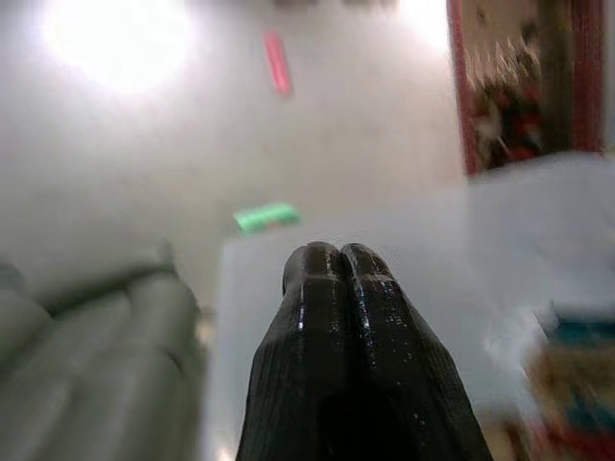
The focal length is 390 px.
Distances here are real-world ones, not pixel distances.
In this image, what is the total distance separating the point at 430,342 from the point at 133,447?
35.84 inches

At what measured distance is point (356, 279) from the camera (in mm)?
76

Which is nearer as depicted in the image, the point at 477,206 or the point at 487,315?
the point at 487,315

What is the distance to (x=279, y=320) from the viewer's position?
70mm

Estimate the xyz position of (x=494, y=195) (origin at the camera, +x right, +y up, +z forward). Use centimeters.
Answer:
(42.4, 7.7, 87.2)

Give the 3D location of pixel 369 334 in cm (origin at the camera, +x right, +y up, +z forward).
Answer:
(1.0, -1.7, 6.2)

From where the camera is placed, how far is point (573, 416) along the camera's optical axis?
18.3cm

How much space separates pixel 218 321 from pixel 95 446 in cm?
56.7

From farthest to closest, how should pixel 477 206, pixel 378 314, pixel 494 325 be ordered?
1. pixel 477 206
2. pixel 494 325
3. pixel 378 314

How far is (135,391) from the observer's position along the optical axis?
2.952ft

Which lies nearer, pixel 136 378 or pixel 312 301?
pixel 312 301

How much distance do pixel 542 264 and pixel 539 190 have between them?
1.757 ft

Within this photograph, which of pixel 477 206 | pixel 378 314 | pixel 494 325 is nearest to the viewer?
pixel 378 314

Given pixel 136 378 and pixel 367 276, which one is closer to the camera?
pixel 367 276

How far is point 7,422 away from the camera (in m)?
0.913

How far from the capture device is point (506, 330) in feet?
1.002

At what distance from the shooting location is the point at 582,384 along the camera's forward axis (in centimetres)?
20.0

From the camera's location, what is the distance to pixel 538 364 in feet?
0.772

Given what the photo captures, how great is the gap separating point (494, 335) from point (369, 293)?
0.278m

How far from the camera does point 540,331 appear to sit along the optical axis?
28.3 centimetres

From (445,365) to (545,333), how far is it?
0.849 feet

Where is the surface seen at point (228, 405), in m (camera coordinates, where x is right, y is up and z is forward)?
(-0.062, -0.136, 0.295)

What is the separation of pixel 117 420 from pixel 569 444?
895 millimetres
